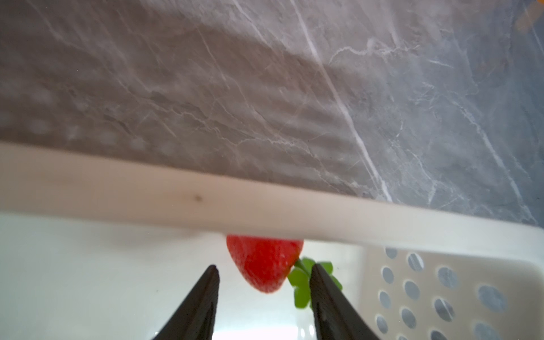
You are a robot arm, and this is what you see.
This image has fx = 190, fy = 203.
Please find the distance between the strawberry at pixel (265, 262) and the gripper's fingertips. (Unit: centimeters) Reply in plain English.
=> Measured at the fingertips, my distance to the strawberry at pixel (265, 262) is 0.6 centimeters.
